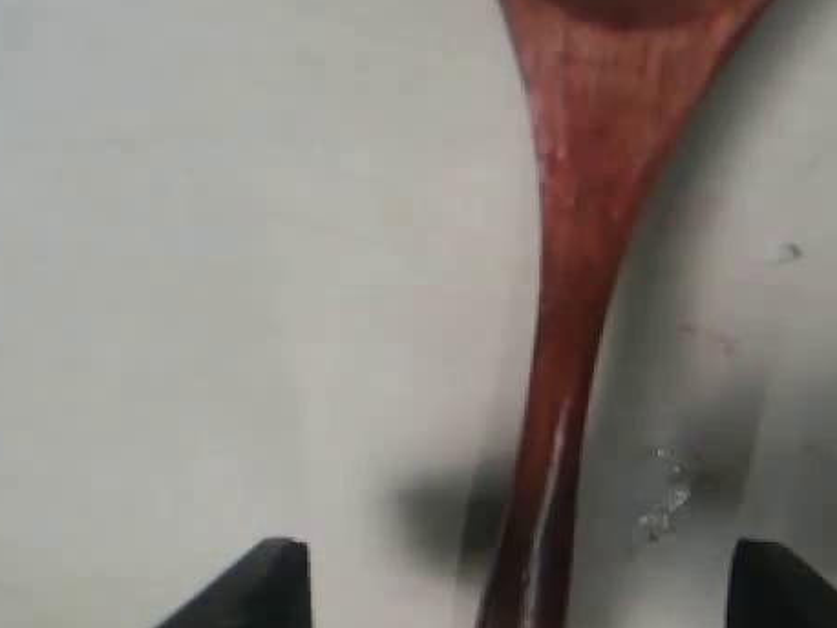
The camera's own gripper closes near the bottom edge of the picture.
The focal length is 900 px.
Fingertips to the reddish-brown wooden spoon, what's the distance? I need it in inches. 2.8
